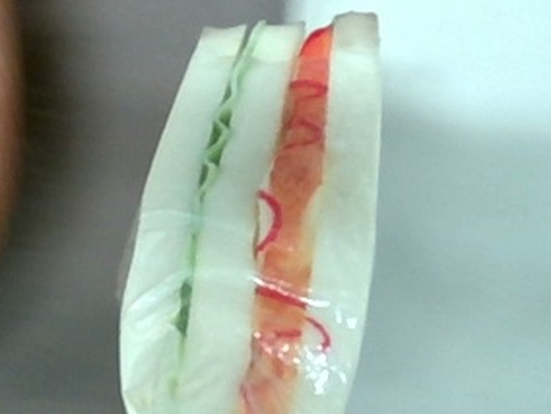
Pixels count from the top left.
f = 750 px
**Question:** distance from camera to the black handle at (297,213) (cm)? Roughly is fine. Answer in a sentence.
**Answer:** I can't find the black handle in this picture.

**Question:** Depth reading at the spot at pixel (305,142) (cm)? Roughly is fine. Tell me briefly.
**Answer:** About 15 cm from the camera.

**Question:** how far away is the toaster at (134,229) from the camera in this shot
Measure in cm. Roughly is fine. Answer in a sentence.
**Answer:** I'd need a view that shows the toaster, and this one doesn't.

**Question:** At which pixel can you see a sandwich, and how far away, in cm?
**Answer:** (251,294), 13 cm

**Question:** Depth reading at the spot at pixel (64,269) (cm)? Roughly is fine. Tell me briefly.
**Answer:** About 31 cm.

